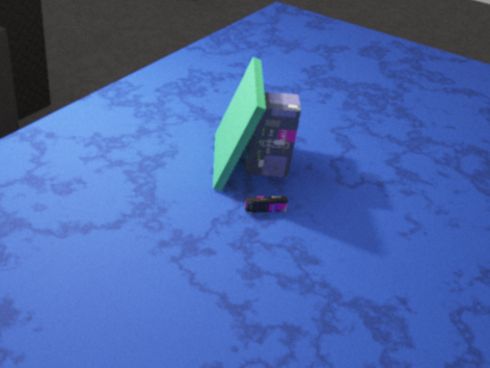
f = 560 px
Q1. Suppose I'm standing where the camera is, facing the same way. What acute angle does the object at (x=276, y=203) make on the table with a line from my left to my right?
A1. about 13°

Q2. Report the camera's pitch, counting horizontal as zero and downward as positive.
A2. about 36°

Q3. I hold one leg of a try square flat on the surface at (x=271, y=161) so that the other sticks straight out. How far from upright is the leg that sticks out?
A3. about 90°

